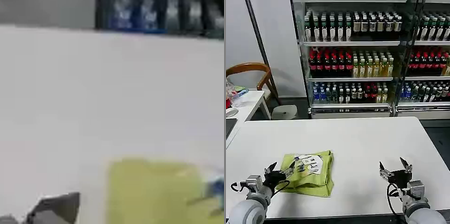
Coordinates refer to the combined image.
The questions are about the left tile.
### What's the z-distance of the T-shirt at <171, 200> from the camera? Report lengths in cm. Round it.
27 centimeters.

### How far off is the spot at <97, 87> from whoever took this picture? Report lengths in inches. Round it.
17 inches.

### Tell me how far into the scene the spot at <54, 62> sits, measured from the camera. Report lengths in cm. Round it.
48 centimeters.

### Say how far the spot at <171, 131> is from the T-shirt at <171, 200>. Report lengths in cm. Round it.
11 centimeters.

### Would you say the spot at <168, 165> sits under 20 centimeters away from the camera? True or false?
False.

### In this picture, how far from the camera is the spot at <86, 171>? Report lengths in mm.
324 millimeters.

